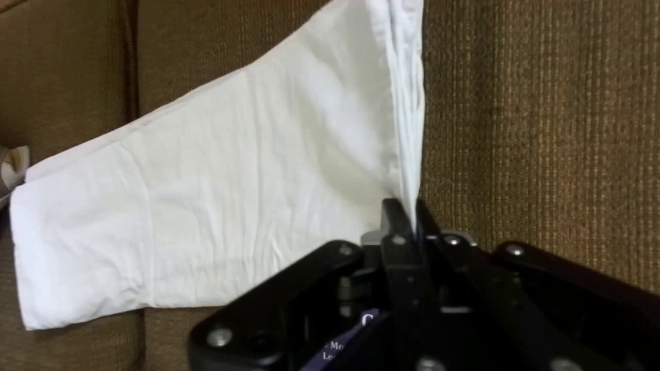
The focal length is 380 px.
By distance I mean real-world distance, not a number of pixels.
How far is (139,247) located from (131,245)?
1.1 centimetres

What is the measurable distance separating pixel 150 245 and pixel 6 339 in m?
0.313

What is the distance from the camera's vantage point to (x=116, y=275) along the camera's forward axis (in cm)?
37.2

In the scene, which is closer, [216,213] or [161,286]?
[216,213]

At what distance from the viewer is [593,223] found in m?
0.212

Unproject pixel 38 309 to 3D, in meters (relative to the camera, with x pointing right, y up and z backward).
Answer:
(-0.315, -0.132, -0.406)

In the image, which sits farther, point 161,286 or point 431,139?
point 161,286

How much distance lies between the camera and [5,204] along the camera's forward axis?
18.00 inches

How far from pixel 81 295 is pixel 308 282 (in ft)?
1.287

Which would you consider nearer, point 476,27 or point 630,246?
point 630,246

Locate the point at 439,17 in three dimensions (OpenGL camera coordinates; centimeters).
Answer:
(7.1, 11.3, -25.3)

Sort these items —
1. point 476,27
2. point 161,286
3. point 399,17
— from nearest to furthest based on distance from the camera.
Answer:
point 399,17, point 476,27, point 161,286

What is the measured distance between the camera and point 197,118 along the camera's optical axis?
328mm

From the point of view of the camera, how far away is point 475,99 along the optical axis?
240 millimetres

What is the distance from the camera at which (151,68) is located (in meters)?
0.379

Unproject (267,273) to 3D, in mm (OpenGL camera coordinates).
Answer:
(-50, -67, -290)

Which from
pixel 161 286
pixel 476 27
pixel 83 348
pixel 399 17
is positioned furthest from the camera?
pixel 83 348

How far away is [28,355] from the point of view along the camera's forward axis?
461 mm

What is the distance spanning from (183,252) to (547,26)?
1.058 feet

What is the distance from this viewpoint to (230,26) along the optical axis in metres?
0.332

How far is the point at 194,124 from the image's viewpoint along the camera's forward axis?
1.083ft

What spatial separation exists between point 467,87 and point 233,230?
207mm

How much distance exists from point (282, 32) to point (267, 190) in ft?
0.422
